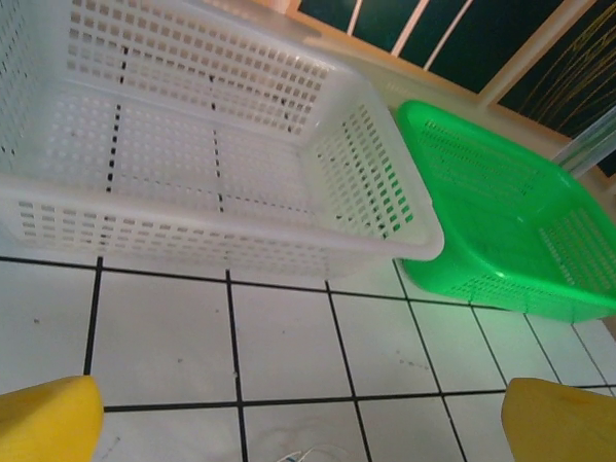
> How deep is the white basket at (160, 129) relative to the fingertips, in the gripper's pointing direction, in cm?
34.5 centimeters
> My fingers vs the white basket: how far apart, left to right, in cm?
13.7 centimeters to the left
